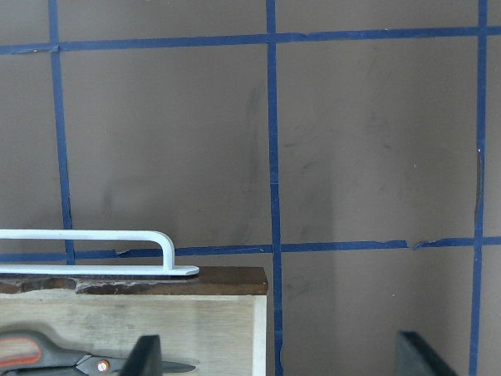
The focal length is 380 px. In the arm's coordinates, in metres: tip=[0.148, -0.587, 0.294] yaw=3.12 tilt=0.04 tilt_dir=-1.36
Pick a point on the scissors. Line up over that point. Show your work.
Scissors: at (35, 365)
Where the gripper would land: (260, 236)
Offset right in the picture ≈ -0.206 m
Offset up in the picture ≈ -0.096 m
Picture right, in the arm's axes = (cos(yaw), sin(yaw)) = (cos(3.12), sin(3.12)) = (-1.000, 0.022)
Picture up, in the arm's axes = (-sin(yaw), cos(yaw)) = (-0.022, -1.000)
Move = offset right × picture right + offset up × picture up = -0.206 × (-1.000, 0.022) + (-0.096) × (-0.022, -1.000) = (0.208, 0.091) m
Target = tip + move = (0.148, -0.587) + (0.208, 0.091) = (0.356, -0.496) m
Length of the move = √(0.208² + 0.091²) = 0.227 m
Lined up before moving (within 0.02 m)? 0.227 ≥ 0.02, so no
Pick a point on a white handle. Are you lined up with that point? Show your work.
White handle: at (168, 268)
Where the gripper would land: (260, 236)
Offset right in the picture ≈ -0.078 m
Offset up in the picture ≈ -0.003 m
Picture right, in the arm's axes = (cos(yaw), sin(yaw)) = (cos(3.12), sin(3.12)) = (-1.000, 0.022)
Picture up, in the arm's axes = (-sin(yaw), cos(yaw)) = (-0.022, -1.000)
Move = offset right × picture right + offset up × picture up = -0.078 × (-1.000, 0.022) + (-0.003) × (-0.022, -1.000) = (0.078, 0.001) m
Target = tip + move = (0.148, -0.587) + (0.078, 0.001) = (0.226, -0.586) m
Length of the move = √(0.078² + 0.001²) = 0.078 m
Lined up (within 0.02 m)? 0.078 ≥ 0.02, so no
